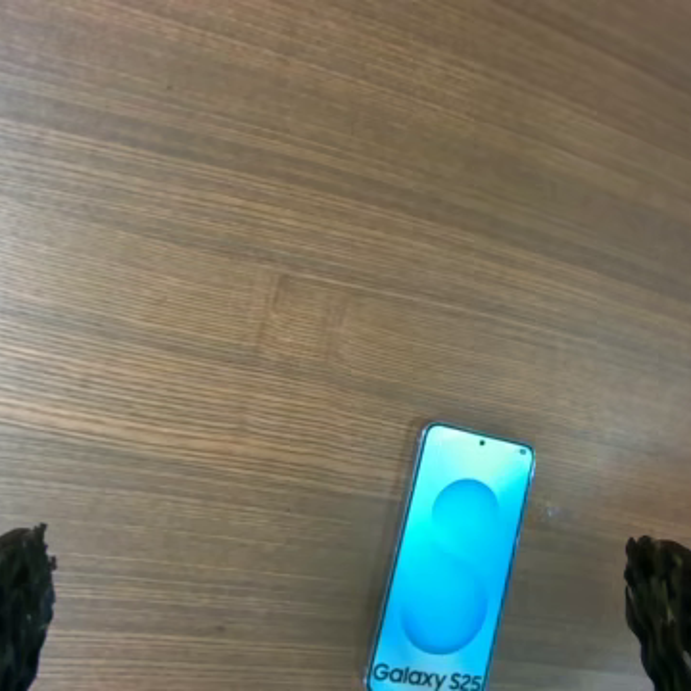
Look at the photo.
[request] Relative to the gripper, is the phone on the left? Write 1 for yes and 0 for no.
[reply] 0
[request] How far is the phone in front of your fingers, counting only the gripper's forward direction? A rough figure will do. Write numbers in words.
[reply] Nineteen centimetres
